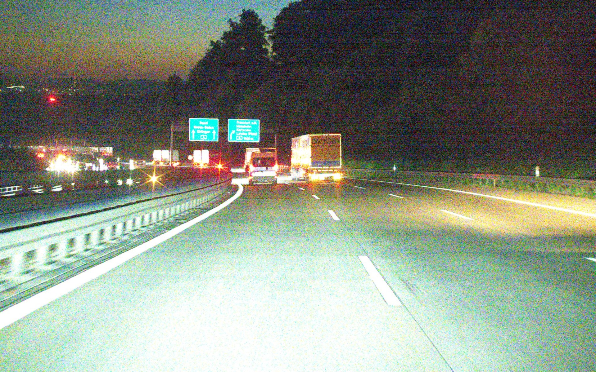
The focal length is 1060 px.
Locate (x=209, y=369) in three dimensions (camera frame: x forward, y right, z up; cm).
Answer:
(802, -65, -140)

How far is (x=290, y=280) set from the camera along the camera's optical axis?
14.2 metres

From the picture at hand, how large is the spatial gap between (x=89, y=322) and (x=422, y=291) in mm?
4556

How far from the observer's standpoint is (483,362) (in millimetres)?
8491

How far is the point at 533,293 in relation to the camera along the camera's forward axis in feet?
42.8

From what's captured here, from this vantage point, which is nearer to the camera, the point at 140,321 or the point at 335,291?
the point at 140,321

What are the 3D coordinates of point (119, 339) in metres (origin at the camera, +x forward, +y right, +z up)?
(9.43, -1.56, -1.39)

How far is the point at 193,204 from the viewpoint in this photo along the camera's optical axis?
34091 millimetres

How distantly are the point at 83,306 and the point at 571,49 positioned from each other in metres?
67.8

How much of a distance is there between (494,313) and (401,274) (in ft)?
12.9

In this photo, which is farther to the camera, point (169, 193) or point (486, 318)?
point (169, 193)

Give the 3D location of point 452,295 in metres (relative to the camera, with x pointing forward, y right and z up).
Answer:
(12.83, 1.89, -1.36)

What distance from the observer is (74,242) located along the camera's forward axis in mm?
16532

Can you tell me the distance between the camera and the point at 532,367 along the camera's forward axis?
8.20 m

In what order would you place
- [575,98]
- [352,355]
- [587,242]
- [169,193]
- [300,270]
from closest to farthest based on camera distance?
1. [352,355]
2. [300,270]
3. [587,242]
4. [169,193]
5. [575,98]

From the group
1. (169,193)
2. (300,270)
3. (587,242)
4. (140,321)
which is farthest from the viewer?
(169,193)

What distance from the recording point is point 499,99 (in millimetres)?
79964

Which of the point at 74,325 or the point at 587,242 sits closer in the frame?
the point at 74,325

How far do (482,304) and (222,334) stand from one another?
356 cm

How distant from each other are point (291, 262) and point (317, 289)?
3.56 metres

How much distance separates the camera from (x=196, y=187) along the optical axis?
32.5 metres

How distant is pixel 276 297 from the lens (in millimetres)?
12437

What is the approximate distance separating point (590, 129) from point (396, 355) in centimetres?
5534
